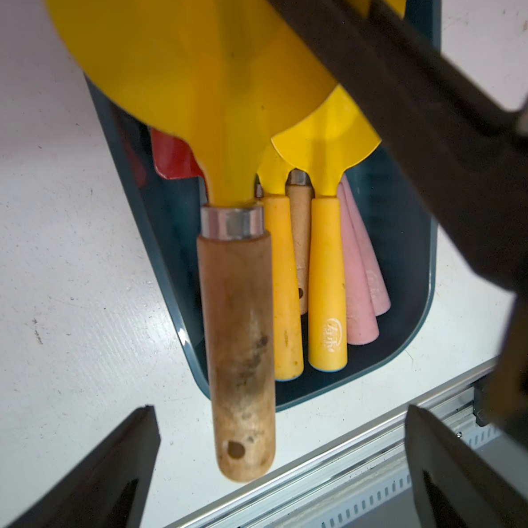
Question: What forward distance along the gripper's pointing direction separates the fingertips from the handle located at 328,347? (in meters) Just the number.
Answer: 0.08

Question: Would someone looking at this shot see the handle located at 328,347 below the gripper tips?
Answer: no

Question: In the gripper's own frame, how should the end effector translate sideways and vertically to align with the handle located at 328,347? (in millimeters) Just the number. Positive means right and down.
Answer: [+31, +39]

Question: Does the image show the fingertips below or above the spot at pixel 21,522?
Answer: above

